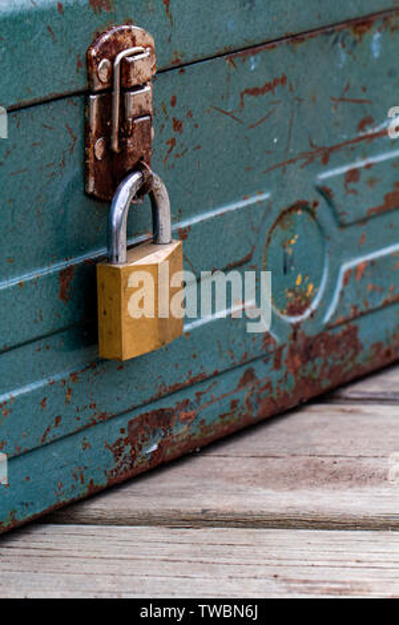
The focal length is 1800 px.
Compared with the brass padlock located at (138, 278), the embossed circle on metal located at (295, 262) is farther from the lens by 10.1 cm.
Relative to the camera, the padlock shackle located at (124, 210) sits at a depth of 63.1 cm.
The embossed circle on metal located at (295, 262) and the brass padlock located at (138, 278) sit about 11.8 cm from each other.
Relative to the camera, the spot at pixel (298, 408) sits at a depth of 75.4 cm.
